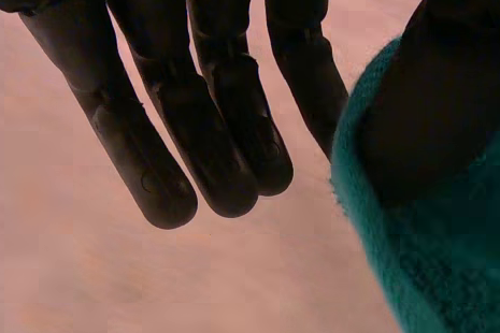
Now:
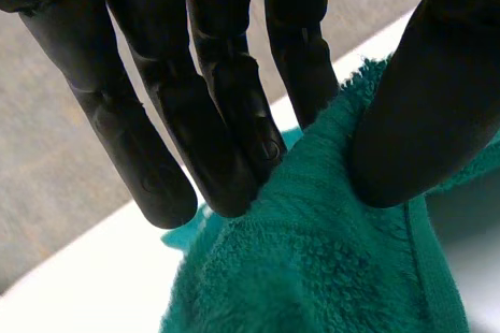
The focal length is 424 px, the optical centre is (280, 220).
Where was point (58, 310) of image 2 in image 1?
out of view
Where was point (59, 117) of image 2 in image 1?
out of view
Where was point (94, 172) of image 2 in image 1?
out of view
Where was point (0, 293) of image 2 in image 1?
out of view
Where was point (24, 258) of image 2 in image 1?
out of view
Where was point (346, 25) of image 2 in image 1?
[303, 305]
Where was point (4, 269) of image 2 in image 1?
out of view
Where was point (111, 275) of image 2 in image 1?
out of view
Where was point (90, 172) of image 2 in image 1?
out of view
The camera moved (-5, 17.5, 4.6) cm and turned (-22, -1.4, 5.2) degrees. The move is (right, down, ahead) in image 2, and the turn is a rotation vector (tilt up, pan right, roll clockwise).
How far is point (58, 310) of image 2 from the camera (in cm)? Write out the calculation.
Same point in image 1: out of view, so can't triangulate
Estimated depth ≈ 41.1 cm
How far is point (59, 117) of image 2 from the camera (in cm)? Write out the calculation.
Same point in image 1: out of view, so can't triangulate
Estimated depth ≈ 59.5 cm
